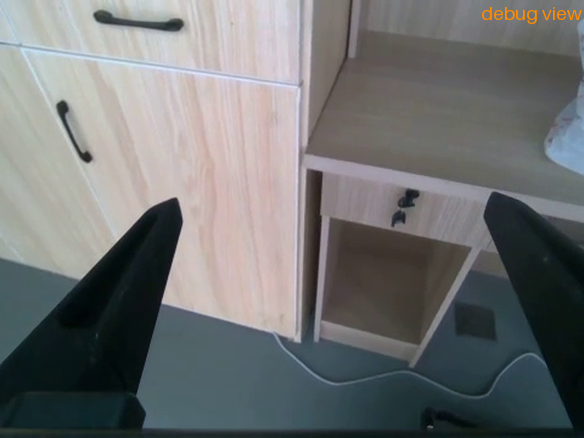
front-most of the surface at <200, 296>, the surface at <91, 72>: the surface at <91, 72>
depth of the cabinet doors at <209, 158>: 675 mm
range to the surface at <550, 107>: 705 mm
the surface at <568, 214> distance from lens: 565 mm
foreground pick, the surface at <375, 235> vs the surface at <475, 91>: the surface at <475, 91>
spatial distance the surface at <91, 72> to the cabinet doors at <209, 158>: 216 mm
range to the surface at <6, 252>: 1171 mm
